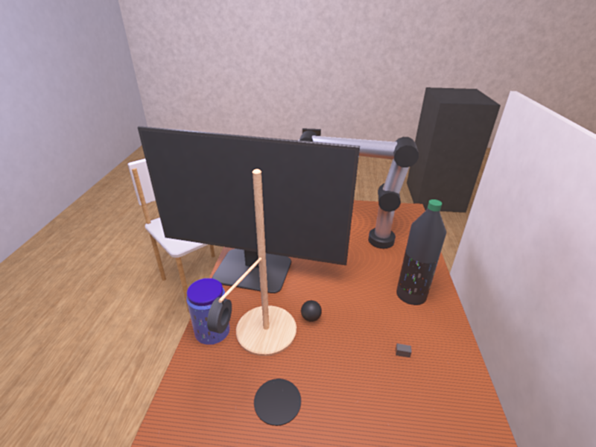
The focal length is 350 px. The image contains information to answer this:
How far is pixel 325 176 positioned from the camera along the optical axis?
0.863 meters

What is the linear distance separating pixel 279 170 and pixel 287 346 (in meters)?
0.438

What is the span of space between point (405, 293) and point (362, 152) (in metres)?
0.459

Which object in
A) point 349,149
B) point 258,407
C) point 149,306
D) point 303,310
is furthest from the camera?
point 149,306

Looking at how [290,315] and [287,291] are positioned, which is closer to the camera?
[290,315]

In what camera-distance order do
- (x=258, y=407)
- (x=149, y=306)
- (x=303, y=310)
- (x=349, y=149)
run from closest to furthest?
(x=258, y=407) < (x=349, y=149) < (x=303, y=310) < (x=149, y=306)

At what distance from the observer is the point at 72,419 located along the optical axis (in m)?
1.584

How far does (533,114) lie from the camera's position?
1060 millimetres

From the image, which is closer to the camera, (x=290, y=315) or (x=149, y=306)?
(x=290, y=315)

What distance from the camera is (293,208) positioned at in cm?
93.7

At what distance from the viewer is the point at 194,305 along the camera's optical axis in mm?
794

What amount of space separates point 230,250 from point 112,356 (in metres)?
1.203

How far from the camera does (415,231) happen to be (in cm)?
87.9

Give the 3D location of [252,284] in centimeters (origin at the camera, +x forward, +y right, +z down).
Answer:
(103.4, -13.7, 18.3)

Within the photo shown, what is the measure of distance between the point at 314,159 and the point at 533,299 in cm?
75.6

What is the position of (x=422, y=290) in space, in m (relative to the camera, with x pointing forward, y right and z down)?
(0.954, 0.343, 0.183)

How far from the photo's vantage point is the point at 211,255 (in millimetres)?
2564

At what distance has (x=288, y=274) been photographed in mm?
1089

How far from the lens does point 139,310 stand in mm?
2134

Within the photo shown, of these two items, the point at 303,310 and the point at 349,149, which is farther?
the point at 303,310

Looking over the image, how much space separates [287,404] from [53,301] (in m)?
2.104

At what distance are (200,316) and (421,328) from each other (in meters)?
0.567

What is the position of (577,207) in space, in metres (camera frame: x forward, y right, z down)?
(0.846, 0.682, -0.039)
